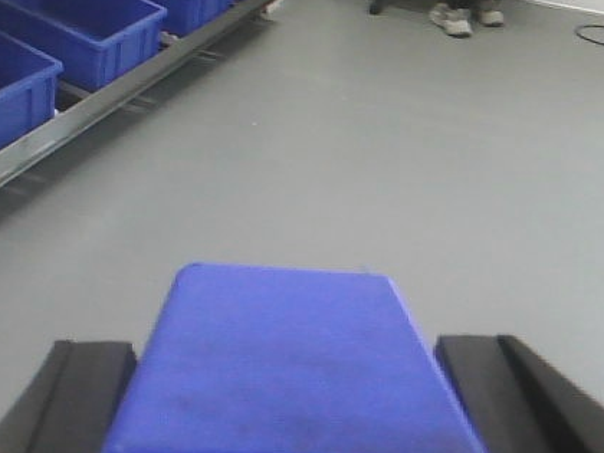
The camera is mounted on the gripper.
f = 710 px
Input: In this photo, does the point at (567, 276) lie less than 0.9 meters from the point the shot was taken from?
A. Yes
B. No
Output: B.
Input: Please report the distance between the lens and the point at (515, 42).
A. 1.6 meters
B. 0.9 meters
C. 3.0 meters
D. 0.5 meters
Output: C.
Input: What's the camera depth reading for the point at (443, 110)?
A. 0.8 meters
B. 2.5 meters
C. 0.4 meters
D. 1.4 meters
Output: B.
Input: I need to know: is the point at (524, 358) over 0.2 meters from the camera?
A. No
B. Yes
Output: A.
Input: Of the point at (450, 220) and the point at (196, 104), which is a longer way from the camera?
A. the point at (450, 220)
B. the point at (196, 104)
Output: B.
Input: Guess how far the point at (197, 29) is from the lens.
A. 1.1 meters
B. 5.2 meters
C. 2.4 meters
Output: C.
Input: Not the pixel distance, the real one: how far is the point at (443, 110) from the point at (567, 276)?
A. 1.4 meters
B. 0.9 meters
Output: B.
